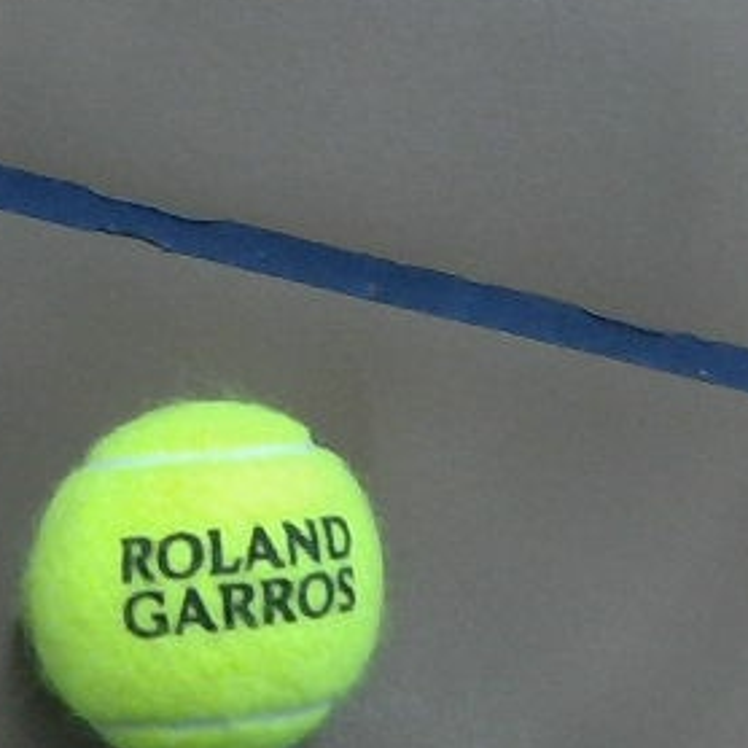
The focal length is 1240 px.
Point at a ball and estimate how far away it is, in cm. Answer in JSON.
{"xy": [205, 561], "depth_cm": 21.9}
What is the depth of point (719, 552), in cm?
28.4
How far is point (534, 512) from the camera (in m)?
0.283
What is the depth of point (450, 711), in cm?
28.0
